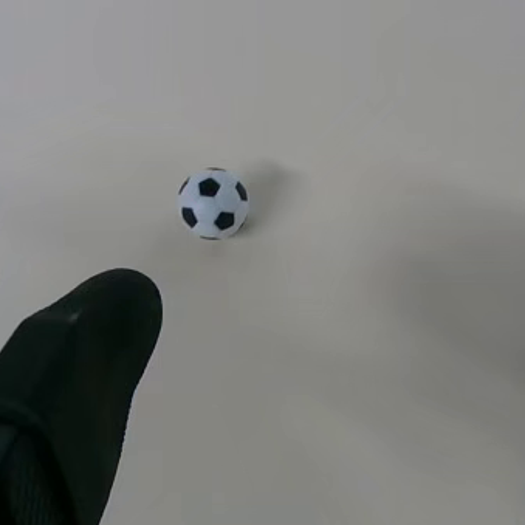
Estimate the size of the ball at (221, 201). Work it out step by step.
True size ≈ 2.3 cm
Endpoints: (179, 215), (247, 193)
Size in the image = sqrt((247 - 179)^2 + (215 - 193)^2) = 71 px
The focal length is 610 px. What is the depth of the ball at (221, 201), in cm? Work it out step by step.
Depth = focal length * true size / size in the image = 610 * 2.3 / 71 = 19.8 cm
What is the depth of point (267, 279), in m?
0.184
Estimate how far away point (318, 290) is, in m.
0.176
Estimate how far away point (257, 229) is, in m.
0.199
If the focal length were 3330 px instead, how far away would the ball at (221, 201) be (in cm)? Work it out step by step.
Depth = focal length * true size / size in the image = 3330 * 2.3 / 71 = 107.9 cm
